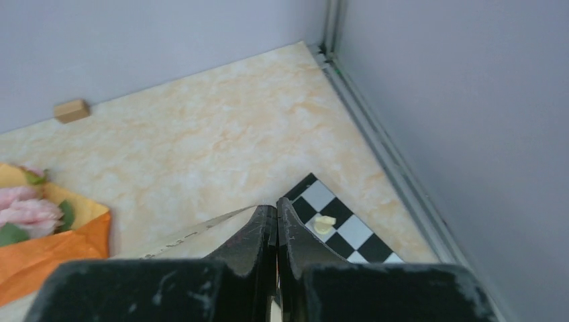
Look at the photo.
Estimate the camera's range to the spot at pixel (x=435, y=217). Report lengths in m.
0.464 m
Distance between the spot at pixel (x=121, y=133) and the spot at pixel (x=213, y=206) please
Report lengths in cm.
22.9 cm
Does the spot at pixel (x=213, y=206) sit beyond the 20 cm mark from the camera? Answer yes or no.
Yes
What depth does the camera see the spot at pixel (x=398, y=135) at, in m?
0.517 m
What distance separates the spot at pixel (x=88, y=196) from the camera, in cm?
46.9 cm
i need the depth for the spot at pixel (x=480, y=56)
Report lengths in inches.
12.3 in
